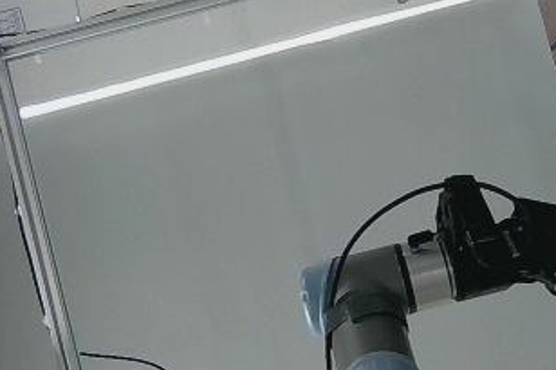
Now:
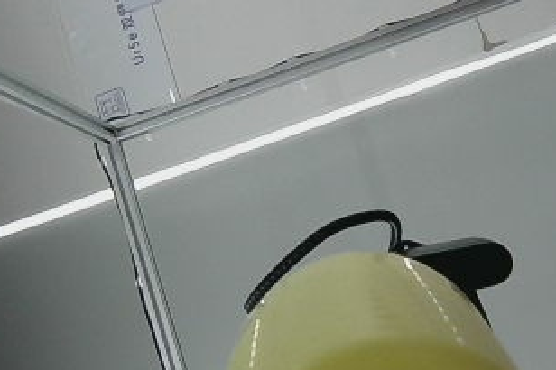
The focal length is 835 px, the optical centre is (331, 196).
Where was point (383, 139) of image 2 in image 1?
[290, 85]
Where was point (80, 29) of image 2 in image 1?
out of view
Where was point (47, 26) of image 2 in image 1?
out of view
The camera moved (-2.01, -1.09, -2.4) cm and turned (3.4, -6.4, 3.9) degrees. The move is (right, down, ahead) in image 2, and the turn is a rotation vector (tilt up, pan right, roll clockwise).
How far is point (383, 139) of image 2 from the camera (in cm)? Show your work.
Same point in image 1: (290, 85)
Lens distortion: small
With the camera's turn undone = (290, 85) rotated by (-3.4, 6.4, -3.9) degrees = (378, 135)
Parallax in x = 378 − 383 = -5 px, too small to triangulate
Depth ≈ 246.2 cm
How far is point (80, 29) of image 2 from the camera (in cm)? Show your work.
Same point in image 1: out of view, so can't triangulate
Depth ≈ 268.3 cm
